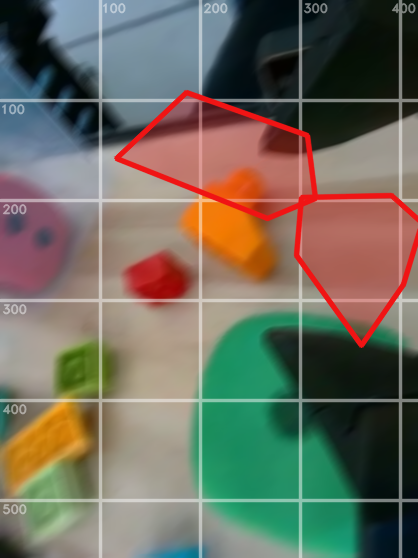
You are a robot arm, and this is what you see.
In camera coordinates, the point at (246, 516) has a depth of 5.1 inches.
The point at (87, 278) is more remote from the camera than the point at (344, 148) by 2.4 inches.
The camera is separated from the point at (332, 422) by 2.6 inches.
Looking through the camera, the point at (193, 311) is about 10.3 inches away.
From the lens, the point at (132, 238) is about 12.4 inches away.
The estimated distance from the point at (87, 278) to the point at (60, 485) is 6.1 inches.
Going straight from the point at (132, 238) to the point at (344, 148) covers 7.0 inches.
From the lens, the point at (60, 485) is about 9.1 inches away.
